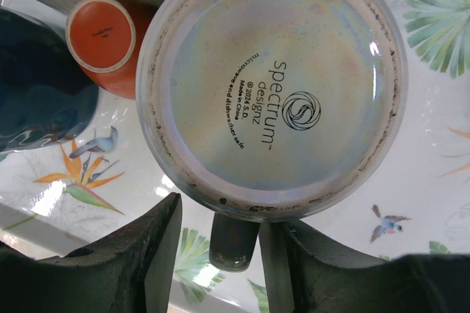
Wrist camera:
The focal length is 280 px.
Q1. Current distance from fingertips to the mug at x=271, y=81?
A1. about 77 mm

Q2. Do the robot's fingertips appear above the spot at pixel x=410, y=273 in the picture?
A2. yes

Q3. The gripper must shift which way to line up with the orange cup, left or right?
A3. left

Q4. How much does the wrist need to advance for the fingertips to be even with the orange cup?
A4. about 65 mm

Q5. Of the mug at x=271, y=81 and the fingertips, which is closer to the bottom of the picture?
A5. the fingertips

